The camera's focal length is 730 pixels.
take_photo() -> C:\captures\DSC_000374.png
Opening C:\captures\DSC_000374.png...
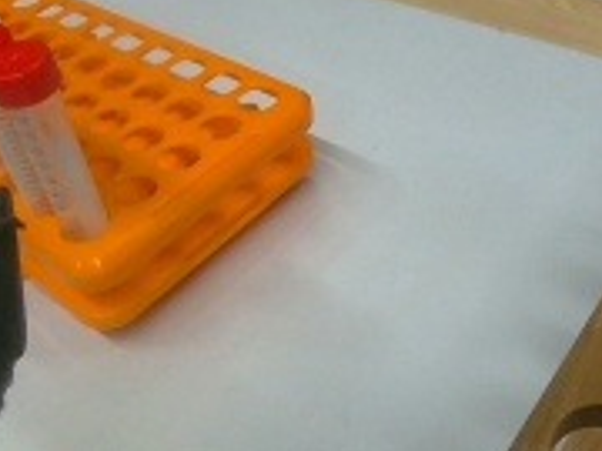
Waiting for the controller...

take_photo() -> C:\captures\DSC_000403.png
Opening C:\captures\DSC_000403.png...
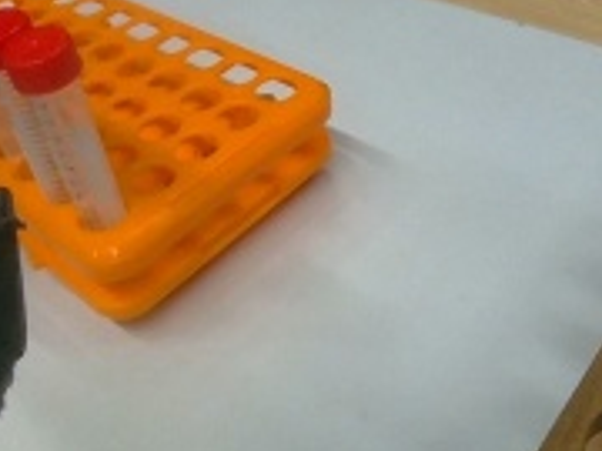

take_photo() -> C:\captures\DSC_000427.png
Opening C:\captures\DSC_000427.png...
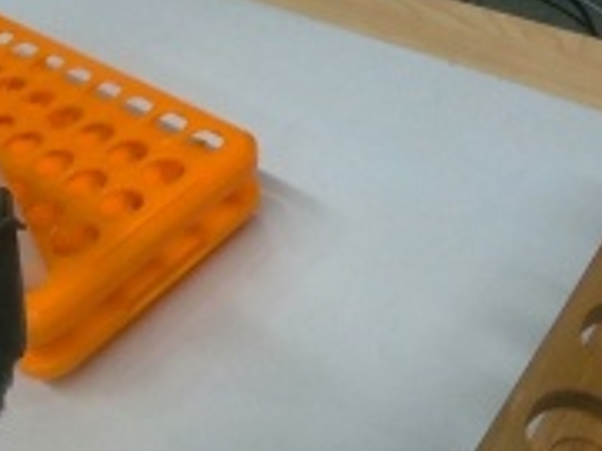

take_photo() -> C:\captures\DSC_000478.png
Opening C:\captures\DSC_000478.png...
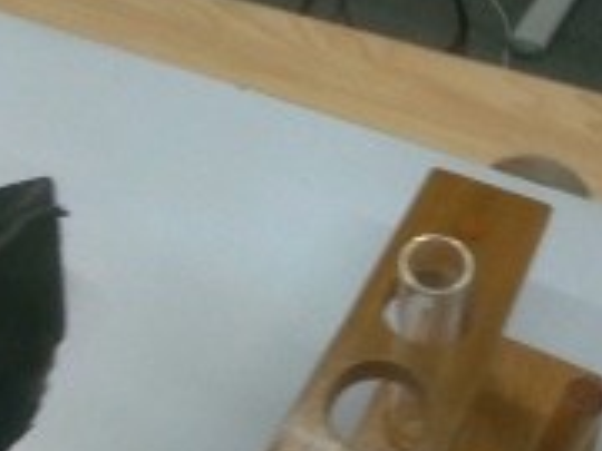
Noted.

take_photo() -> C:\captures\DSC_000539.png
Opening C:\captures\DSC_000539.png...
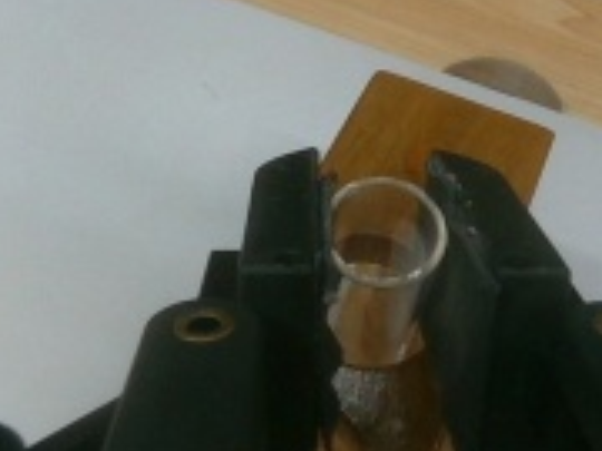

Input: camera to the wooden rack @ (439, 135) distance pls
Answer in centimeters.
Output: Around 12.8cm.
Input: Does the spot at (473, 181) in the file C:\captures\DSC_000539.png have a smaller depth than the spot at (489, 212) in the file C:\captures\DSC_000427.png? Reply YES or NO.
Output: YES.
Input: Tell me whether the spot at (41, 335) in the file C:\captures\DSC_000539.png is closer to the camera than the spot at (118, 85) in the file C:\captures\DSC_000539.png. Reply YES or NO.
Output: YES.
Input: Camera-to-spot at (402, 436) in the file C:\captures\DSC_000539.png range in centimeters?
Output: Around 8.3cm.
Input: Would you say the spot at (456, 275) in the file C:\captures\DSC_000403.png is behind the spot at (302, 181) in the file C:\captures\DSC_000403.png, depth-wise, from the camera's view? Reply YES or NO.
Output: NO.
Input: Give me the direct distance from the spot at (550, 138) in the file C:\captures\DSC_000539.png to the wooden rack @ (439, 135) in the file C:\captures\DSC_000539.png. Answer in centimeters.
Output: Around 2.0cm.
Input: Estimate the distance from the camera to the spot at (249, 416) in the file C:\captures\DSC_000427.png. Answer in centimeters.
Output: Around 26.8cm.
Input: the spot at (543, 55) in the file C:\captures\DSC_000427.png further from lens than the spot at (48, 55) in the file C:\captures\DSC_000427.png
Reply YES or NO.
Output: YES.
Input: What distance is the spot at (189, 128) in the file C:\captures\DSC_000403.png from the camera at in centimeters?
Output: Around 28.7cm.
